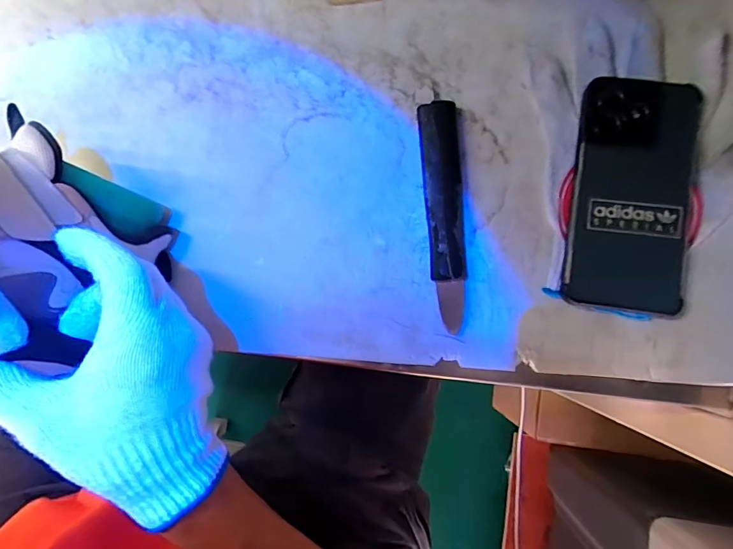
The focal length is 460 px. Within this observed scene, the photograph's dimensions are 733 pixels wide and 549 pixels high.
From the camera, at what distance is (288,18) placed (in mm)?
354

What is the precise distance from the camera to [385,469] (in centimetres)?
45.1

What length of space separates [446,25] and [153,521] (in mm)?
382

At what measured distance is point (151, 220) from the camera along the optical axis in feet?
1.077

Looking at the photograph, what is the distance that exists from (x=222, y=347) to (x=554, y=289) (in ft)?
0.804

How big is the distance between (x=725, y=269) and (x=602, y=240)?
0.075 metres

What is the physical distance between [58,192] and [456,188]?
10.08 inches

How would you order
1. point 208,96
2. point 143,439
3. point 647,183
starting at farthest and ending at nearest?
point 208,96
point 647,183
point 143,439

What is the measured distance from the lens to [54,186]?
0.278m

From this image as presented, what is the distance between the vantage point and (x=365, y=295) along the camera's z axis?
34.1cm

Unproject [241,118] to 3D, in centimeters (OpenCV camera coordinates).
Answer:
(-9.5, -11.9, 35.2)

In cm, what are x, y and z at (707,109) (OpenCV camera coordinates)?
(24.0, -11.6, 32.5)

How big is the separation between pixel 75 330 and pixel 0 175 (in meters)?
0.097

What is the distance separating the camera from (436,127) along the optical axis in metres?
0.337

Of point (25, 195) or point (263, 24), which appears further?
point (263, 24)

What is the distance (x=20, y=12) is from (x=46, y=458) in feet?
1.086

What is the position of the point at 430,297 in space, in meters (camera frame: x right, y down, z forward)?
(0.047, 0.017, 0.340)

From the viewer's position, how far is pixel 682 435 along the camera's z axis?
15.25 inches

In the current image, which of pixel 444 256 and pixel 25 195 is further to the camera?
pixel 444 256

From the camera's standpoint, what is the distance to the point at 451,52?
0.348 m

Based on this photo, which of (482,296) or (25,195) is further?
(482,296)

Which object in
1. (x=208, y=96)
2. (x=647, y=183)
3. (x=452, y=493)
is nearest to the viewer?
(x=647, y=183)

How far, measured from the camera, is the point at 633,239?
1.046 feet
